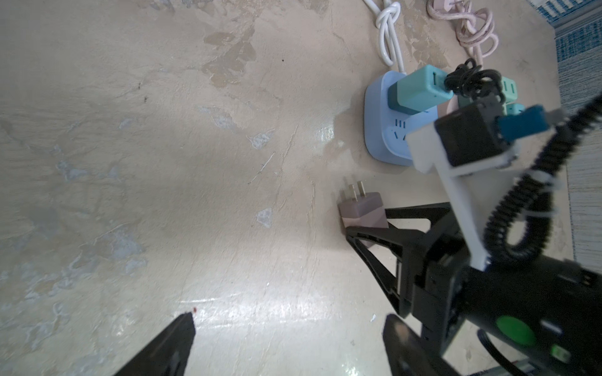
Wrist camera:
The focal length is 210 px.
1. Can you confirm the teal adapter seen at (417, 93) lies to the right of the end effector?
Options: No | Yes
Yes
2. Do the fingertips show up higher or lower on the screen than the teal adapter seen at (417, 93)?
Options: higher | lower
lower
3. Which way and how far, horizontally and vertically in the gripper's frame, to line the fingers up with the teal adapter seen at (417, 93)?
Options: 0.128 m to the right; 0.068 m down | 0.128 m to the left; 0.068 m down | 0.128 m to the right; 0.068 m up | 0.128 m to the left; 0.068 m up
0.128 m to the right; 0.068 m up
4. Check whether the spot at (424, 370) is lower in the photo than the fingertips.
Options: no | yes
yes
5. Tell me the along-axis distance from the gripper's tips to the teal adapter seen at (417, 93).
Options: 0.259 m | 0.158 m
0.158 m
